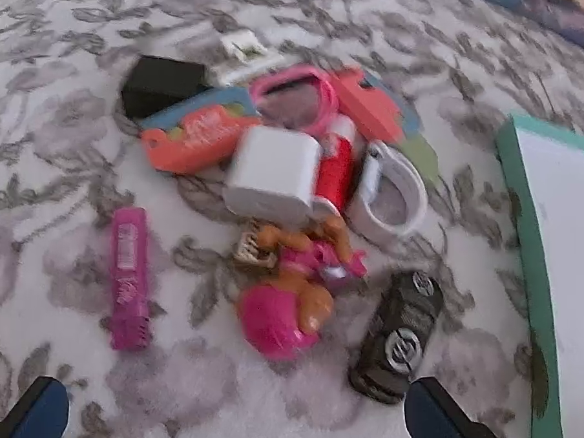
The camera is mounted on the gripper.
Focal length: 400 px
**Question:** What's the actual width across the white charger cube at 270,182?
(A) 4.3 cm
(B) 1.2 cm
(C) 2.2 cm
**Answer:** (A)

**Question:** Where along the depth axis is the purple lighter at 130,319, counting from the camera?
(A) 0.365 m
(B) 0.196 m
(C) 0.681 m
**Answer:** (B)

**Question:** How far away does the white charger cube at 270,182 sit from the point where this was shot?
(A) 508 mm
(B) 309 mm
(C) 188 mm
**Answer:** (C)

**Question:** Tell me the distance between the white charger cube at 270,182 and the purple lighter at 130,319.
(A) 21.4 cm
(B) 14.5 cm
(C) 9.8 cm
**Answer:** (C)

